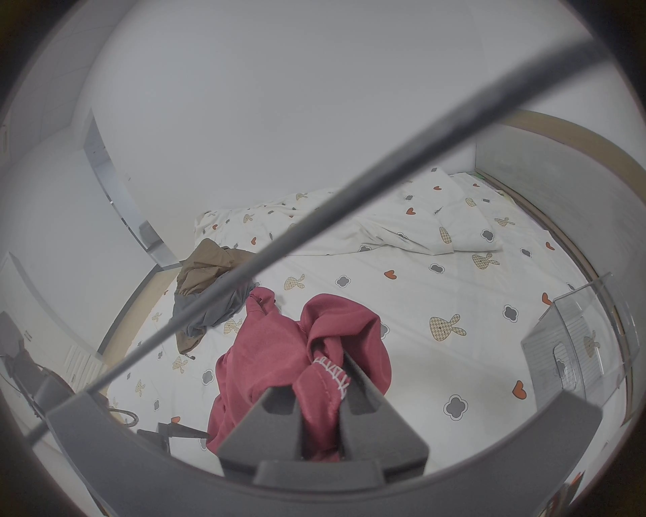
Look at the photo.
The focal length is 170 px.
Query: From where this photo was taken, how far away is pixel column 391, row 135?
Result: Around 31.3 inches
Query: What's the depth to pixel column 184, row 198?
Result: Around 47.4 inches
Query: i need the depth for pixel column 313, row 194
Result: Around 39.4 inches
Query: I want to know how far pixel column 313, row 194 is from pixel column 464, row 217.
Result: Around 30.9 inches
